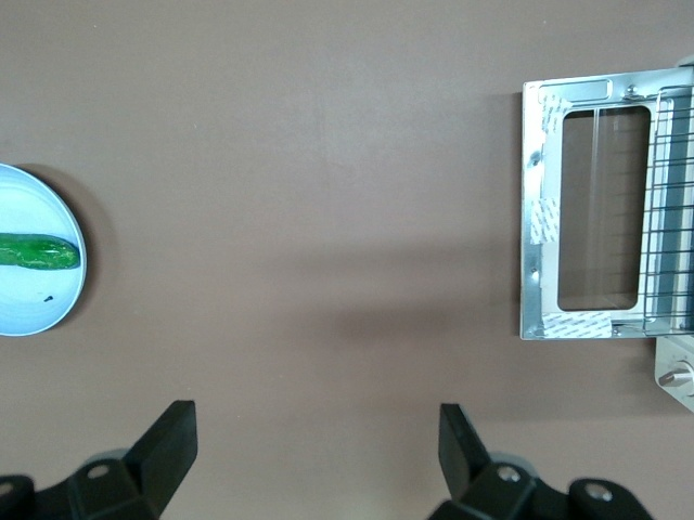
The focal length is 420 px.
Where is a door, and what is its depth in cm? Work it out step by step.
Location: (538, 217)
Edge pixels: (606, 75), (606, 338)
Span in the image = 338 - 75 = 263 px
Physical span ≈ 28.9 cm
Depth = focal length · physical span / span in the image = 420 · 28.9 / 263 = 46.2 cm
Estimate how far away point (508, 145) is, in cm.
48.7
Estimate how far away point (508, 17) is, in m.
0.46
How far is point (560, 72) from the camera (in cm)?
46.8
